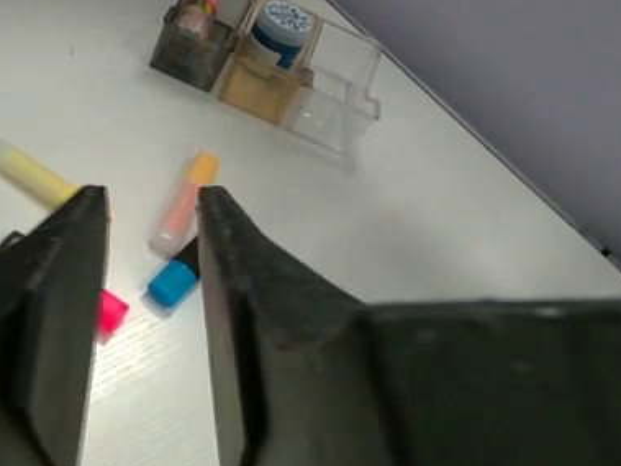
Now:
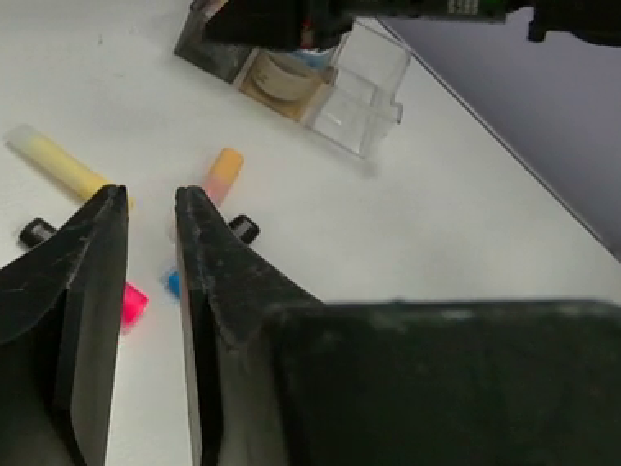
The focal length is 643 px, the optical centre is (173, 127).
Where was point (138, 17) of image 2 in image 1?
[110, 27]
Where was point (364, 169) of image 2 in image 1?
[345, 167]
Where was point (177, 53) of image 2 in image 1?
[153, 65]
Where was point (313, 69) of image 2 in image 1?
[289, 72]
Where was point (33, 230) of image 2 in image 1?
[10, 243]
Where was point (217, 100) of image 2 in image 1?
[193, 108]
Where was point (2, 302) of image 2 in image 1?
on the gripper
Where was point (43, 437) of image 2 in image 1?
on the gripper
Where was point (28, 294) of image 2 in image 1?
on the gripper
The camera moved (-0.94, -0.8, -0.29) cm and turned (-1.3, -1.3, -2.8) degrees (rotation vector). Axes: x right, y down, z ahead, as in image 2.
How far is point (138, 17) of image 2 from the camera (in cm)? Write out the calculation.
Same point in image 1: (110, 27)
Lens distortion: small
With the camera's turn undone = (110, 27) rotated by (1.3, 1.3, 2.8) degrees = (130, 10)
Parallax in x = 130 − 138 = -8 px, too small to triangulate
Depth by eye ≈ 71.5 cm
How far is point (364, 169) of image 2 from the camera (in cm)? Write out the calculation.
Same point in image 1: (345, 167)
Lens distortion: small
With the camera's turn undone = (345, 167) rotated by (1.3, 1.3, 2.8) degrees = (359, 161)
Parallax in y = 161 − 169 = -8 px, too small to triangulate
Depth by eye ≈ 67.4 cm
